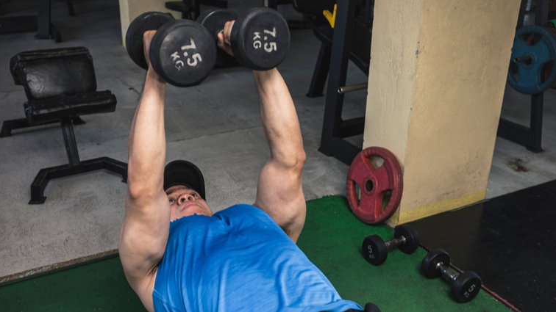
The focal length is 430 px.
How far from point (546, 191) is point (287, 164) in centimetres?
187

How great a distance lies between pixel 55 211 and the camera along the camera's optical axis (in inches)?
86.5

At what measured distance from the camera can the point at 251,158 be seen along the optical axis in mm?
2809

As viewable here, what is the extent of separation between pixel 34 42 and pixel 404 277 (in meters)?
5.56

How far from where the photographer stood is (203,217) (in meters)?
1.31

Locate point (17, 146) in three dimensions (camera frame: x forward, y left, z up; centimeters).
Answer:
(290, 175, 6)

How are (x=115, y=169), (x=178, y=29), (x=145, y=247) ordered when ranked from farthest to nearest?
(x=115, y=169), (x=145, y=247), (x=178, y=29)

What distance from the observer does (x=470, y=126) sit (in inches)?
82.4

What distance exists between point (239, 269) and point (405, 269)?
3.27 ft

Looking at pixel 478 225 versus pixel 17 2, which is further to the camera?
pixel 17 2

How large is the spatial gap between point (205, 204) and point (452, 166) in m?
1.30

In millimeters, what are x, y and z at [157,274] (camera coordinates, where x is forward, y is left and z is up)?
(1228, 342, -339)

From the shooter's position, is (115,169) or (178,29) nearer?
(178,29)

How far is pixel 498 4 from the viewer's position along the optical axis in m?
1.91

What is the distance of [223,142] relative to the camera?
306 centimetres

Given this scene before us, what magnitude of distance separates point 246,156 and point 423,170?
1209mm

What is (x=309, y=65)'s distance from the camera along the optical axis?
16.7ft

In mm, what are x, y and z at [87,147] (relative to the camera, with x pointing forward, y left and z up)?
(2930, 1289, 60)

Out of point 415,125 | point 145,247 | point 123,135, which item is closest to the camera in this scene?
point 145,247

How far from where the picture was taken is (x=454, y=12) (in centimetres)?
180

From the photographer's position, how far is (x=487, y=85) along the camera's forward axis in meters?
2.05

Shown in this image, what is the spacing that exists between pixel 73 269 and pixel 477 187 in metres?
2.00

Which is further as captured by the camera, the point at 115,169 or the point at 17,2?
the point at 17,2
